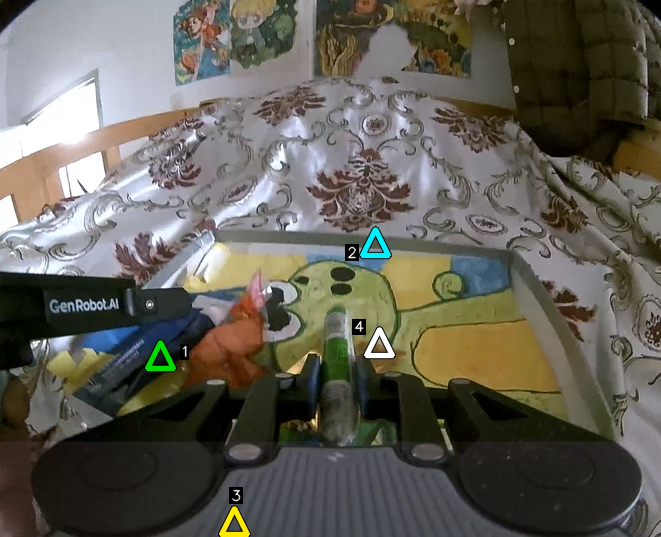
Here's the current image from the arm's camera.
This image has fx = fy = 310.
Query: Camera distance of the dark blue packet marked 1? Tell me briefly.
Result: I'd say 19.0 cm.
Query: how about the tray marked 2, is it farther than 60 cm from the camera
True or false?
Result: False.
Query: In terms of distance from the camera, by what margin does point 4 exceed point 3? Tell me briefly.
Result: by 20.3 cm
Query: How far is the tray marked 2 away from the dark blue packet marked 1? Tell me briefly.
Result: approx 23.9 cm
